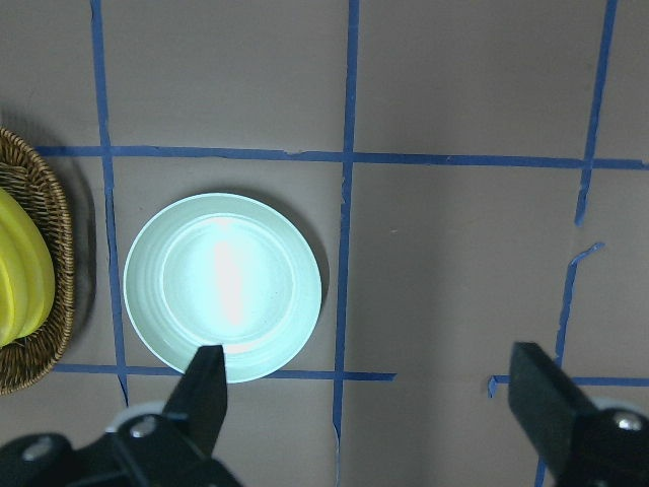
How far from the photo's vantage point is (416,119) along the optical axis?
1.509ft

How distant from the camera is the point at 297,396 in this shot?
52.8 centimetres

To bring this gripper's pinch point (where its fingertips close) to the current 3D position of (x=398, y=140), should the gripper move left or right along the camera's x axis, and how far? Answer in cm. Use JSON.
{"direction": "right", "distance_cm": 5.3}

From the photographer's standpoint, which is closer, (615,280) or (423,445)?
(615,280)

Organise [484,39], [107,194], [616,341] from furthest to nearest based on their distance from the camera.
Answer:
[616,341] → [107,194] → [484,39]

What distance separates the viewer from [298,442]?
1.779 feet

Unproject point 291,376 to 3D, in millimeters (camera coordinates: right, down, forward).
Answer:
(-45, 149, 523)

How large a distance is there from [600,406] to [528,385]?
491 mm

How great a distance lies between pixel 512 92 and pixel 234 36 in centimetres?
26.8

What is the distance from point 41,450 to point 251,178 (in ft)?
1.298

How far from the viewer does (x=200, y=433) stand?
0.118m

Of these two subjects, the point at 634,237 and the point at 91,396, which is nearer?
the point at 634,237

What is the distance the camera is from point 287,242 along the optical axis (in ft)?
1.554

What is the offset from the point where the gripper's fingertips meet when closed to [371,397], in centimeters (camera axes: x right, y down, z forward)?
(3.2, 13.5, 37.0)

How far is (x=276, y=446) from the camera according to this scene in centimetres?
54.3

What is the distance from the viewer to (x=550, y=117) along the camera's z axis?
460mm

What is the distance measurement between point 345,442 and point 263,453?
0.095 m

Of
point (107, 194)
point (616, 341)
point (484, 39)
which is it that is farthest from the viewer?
point (616, 341)

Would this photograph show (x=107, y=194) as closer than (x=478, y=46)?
No

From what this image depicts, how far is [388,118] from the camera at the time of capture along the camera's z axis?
0.460 meters

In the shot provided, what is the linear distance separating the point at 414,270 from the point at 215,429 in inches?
15.02

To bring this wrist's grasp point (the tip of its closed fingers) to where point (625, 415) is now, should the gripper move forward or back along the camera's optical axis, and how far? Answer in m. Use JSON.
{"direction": "back", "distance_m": 0.055}

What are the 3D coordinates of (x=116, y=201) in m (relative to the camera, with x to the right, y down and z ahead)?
(-0.218, -0.040, 0.478)

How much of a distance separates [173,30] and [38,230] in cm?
23.2

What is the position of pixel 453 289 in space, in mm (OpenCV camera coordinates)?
(128, 51, 500)

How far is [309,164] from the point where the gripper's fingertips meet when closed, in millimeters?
333

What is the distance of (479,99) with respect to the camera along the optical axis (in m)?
0.456
